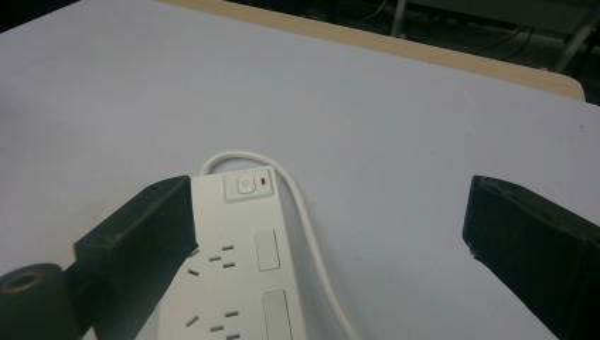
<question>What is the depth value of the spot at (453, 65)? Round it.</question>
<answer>43 cm</answer>
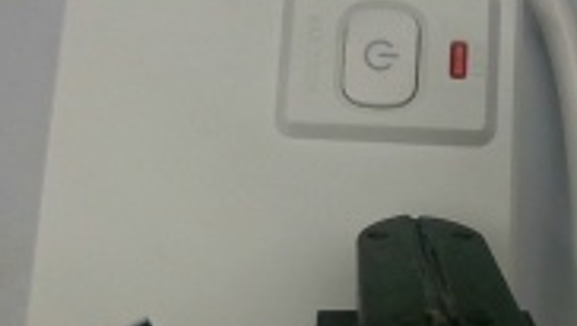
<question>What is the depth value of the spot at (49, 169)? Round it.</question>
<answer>13 cm</answer>
